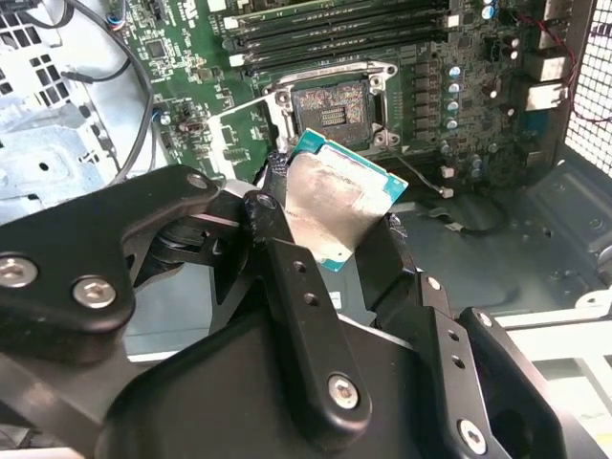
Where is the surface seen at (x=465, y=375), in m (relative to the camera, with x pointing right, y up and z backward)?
(0.035, -0.032, -0.082)

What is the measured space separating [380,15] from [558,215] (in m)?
0.183

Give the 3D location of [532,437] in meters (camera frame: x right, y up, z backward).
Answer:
(0.051, -0.047, -0.085)

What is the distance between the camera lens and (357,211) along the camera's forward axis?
147 millimetres

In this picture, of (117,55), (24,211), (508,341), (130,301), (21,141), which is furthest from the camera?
(117,55)

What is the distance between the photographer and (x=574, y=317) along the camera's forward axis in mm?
220

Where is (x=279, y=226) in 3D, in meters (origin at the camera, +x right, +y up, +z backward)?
(-0.007, 0.000, -0.105)

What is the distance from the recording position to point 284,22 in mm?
261

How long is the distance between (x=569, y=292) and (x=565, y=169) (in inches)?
3.73

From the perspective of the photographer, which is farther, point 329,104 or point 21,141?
point 329,104

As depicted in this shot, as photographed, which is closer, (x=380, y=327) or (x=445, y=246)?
(x=380, y=327)

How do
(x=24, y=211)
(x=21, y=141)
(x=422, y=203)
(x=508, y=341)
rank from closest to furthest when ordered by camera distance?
1. (x=508, y=341)
2. (x=21, y=141)
3. (x=24, y=211)
4. (x=422, y=203)

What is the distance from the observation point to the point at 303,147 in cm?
13.5

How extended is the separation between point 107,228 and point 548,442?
10.2 centimetres

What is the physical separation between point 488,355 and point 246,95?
0.255 metres

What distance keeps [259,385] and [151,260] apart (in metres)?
0.050

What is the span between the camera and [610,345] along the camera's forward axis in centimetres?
23.2

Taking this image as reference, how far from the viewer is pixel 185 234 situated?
0.334 ft

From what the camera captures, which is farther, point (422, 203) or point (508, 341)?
point (422, 203)

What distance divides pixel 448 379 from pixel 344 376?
1.05 inches

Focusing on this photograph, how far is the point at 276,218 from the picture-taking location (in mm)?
108

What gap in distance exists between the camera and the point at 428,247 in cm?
30.2

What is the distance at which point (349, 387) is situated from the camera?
6.4 cm
